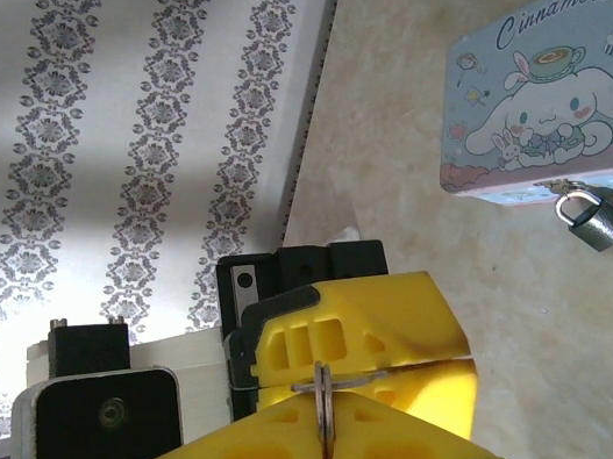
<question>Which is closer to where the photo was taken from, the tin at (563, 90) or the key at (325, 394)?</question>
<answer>the key</answer>
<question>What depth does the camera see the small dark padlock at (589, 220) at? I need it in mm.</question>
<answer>303 mm</answer>
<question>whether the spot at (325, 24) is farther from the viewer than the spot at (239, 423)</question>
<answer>yes</answer>
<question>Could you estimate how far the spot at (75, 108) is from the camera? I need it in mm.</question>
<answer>610 mm</answer>
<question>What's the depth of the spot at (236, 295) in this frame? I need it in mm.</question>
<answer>174 mm</answer>
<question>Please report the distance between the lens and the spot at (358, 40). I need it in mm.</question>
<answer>621 mm</answer>
